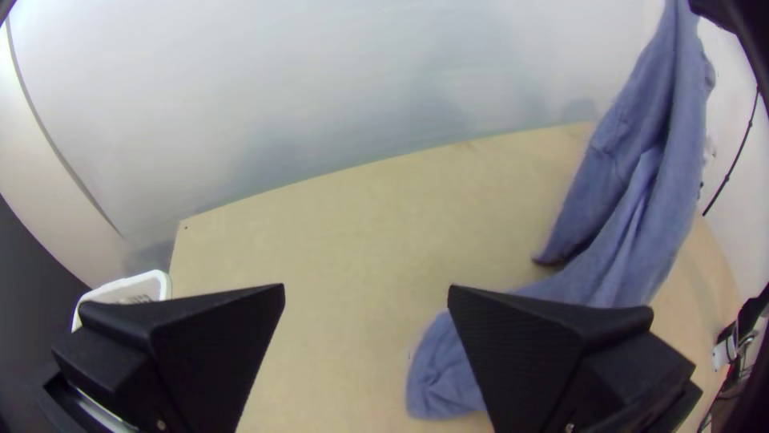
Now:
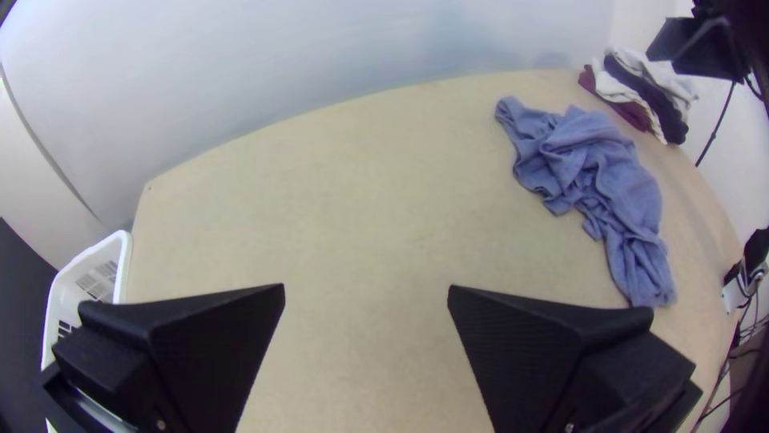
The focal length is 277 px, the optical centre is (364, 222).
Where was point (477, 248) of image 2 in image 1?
hidden
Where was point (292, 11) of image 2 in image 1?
[332, 57]
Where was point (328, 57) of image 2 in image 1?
[366, 105]
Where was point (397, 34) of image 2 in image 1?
[434, 83]
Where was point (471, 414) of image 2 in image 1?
out of view
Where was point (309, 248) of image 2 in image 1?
[354, 316]
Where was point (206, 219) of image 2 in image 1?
[250, 274]
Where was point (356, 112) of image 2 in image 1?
[394, 172]
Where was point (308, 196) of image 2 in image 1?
[351, 264]
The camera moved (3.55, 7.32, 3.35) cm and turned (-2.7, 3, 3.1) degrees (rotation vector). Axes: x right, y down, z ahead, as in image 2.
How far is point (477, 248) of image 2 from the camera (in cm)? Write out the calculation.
In image 1: hidden, so can't triangulate
Depth ~ 26.7 cm
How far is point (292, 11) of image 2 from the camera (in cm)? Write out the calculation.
In image 1: (332, 57)
Lens distortion: too large to triangulate
Depth ~ 40.0 cm
